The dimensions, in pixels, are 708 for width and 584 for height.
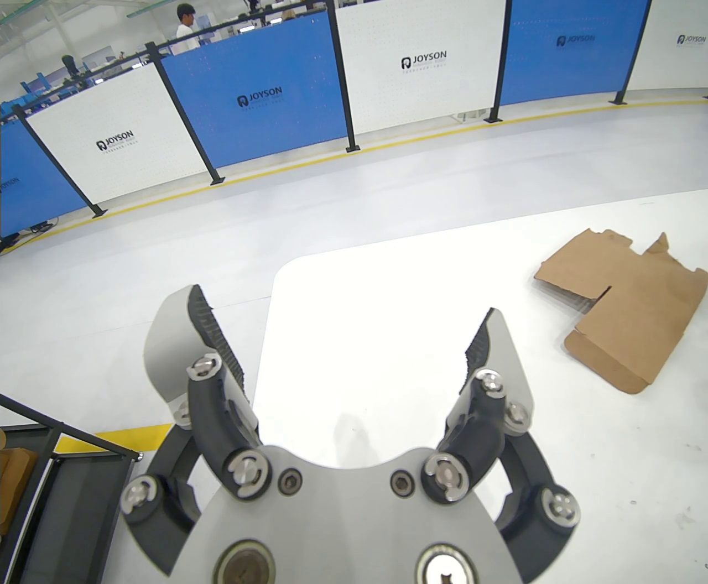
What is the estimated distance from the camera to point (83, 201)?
242.4cm

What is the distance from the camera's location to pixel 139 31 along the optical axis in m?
3.023

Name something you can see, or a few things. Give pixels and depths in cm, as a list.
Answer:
- carton (624, 301): 25.2 cm

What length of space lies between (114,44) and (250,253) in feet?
13.730

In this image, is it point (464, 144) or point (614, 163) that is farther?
point (464, 144)

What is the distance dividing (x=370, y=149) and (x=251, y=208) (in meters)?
1.249

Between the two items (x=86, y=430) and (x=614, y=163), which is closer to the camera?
(x=86, y=430)

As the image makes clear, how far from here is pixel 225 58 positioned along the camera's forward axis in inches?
75.78

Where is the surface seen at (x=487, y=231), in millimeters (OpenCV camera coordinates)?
(225, -106, 413)

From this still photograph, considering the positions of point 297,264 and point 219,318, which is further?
point 219,318

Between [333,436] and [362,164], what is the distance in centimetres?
236.6

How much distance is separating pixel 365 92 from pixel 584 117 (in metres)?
2.009

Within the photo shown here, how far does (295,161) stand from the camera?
2.536 meters

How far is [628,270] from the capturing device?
0.273 meters

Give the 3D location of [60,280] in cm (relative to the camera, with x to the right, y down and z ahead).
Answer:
(-214.4, -13.8, 185.6)

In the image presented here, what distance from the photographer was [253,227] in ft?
6.031

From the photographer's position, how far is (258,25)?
1866mm

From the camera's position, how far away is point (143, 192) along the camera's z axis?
8.273 ft
